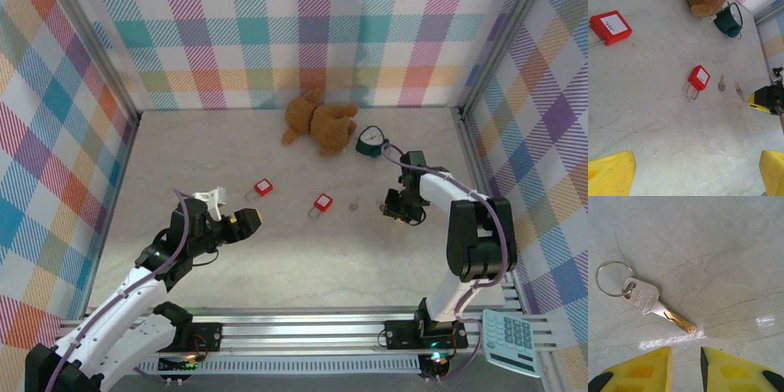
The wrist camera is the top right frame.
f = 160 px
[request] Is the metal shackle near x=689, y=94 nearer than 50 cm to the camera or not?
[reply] Yes.
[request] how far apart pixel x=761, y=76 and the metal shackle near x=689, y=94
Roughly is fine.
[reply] 43 cm.
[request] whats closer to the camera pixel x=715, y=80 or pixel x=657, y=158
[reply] Pixel x=657, y=158.
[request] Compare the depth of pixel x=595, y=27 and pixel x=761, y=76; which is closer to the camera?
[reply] Pixel x=595, y=27.
